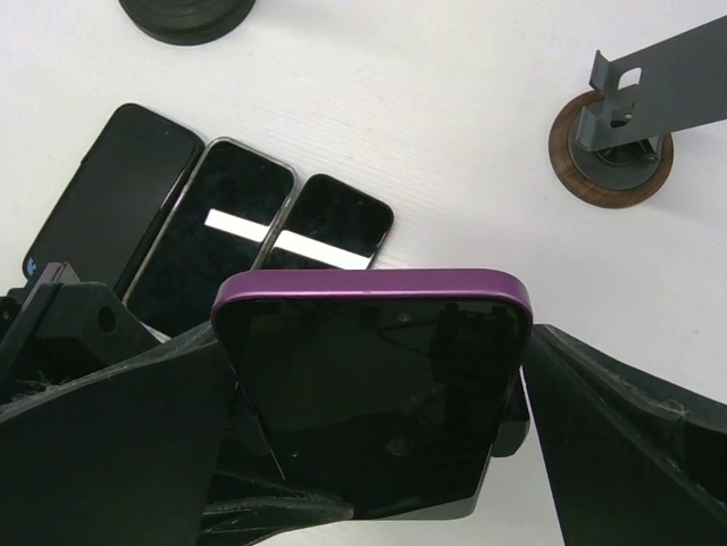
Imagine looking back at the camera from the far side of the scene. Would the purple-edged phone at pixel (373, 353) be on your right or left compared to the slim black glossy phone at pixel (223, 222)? left
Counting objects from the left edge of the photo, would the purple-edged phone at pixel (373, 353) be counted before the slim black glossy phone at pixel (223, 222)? no
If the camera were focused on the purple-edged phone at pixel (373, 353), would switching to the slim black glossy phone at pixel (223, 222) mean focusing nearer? no
